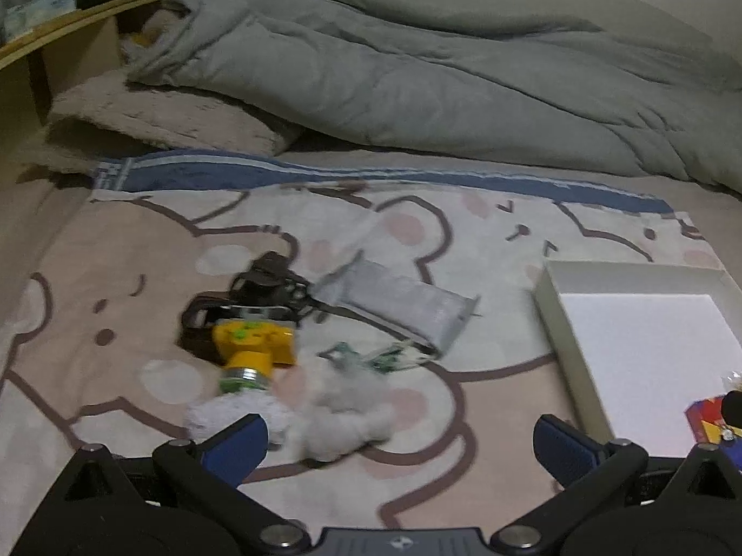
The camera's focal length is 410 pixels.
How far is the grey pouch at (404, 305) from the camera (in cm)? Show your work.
Actual size ≈ 14.9 cm
Opposite edges: (326, 275), (462, 328)
Size in pixels = √((462 - 326)² + (328 - 275)²) = 146 px
Distance = focal length · actual size / size in pixels = 410 · 14.9 / 146 = 41.8 cm
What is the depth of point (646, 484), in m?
0.082
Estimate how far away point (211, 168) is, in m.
0.508
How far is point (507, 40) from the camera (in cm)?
77.1
